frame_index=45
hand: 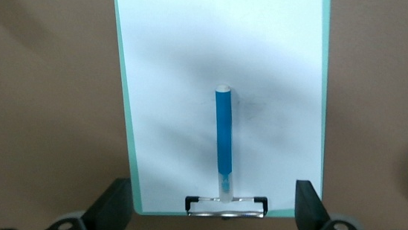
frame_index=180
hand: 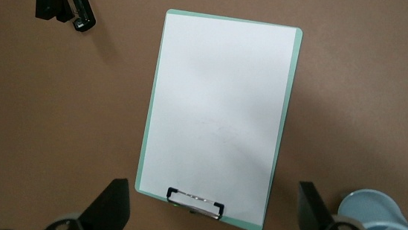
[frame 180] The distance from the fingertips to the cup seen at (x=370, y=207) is 260 mm.
